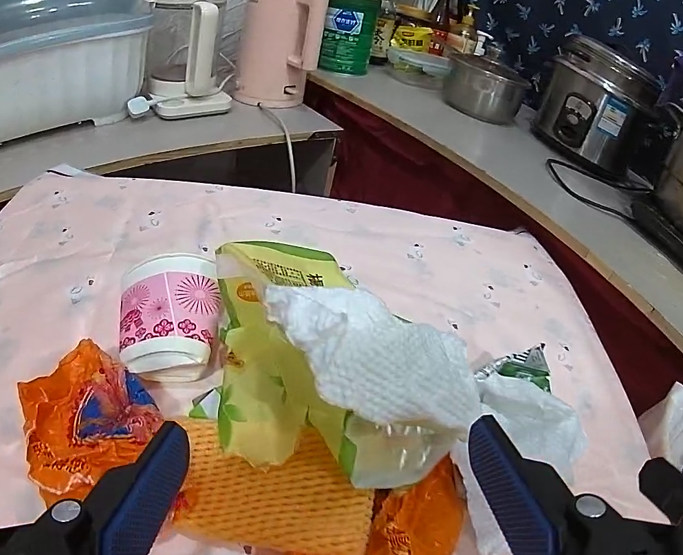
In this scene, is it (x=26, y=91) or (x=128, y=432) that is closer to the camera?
(x=128, y=432)

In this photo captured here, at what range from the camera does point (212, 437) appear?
0.690ft

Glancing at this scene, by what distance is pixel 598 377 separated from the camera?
1.136 feet

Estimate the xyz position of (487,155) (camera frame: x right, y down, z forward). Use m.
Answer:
(0.238, -0.200, 0.644)

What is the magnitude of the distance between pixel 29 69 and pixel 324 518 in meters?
0.676

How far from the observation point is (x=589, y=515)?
0.064 m

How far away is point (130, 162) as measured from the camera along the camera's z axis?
54.3 cm

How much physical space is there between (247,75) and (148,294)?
2.044 feet

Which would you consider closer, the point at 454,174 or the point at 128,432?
the point at 128,432

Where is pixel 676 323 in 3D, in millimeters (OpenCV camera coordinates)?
(423, 49, 408)

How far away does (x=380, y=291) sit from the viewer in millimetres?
380

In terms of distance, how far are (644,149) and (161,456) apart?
118.9 centimetres

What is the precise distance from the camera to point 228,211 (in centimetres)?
43.4

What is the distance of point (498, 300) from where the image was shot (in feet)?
1.330

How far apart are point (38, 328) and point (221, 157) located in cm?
45.2

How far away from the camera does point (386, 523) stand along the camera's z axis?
195mm

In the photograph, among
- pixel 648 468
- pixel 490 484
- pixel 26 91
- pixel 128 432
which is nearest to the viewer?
pixel 490 484

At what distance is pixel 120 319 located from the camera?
0.275m

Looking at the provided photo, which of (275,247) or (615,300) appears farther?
(615,300)

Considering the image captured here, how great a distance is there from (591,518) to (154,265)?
0.299 meters

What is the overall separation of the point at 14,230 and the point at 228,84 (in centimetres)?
55.9

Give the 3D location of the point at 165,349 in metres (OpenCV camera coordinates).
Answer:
(-0.110, 0.044, 0.245)

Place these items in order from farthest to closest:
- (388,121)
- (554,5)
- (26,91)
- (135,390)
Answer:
(554,5), (388,121), (26,91), (135,390)
